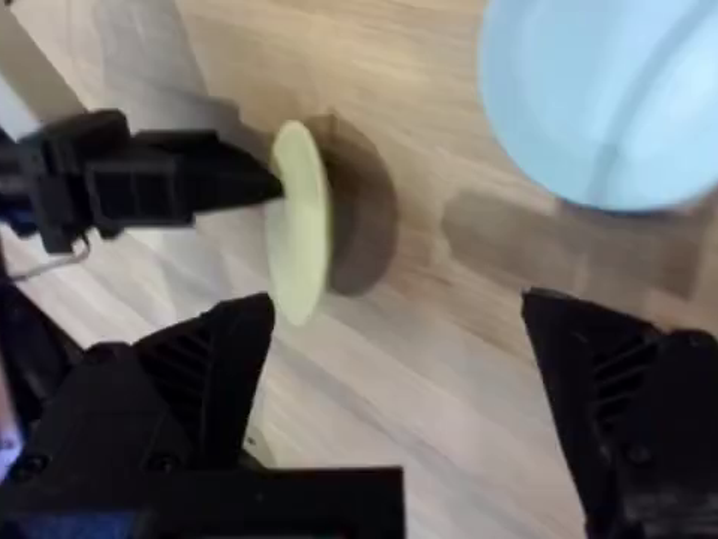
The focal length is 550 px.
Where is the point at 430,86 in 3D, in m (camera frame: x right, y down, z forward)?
(0.035, -0.089, 0.263)

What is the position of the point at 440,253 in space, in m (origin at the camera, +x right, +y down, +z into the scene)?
(0.044, -0.008, 0.290)

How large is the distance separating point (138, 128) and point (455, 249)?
11.91 inches

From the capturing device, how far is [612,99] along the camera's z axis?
0.205 meters

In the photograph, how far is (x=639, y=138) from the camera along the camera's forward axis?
0.664ft

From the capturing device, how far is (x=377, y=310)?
0.336 m

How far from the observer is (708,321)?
0.692ft

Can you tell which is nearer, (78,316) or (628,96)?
(628,96)

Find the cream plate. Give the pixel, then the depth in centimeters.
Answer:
(296, 220), 32.1 centimeters

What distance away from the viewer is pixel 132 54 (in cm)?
42.4

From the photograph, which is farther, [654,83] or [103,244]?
[103,244]

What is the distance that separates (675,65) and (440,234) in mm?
133

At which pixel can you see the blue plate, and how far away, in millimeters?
(643,92), 197 millimeters

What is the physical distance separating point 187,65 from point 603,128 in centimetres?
28.8

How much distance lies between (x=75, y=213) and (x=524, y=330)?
0.242 meters

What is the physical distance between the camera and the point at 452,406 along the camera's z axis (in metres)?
0.319

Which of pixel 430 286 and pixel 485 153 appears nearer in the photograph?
pixel 485 153

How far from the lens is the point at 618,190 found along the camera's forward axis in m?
0.211

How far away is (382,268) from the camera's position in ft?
1.059
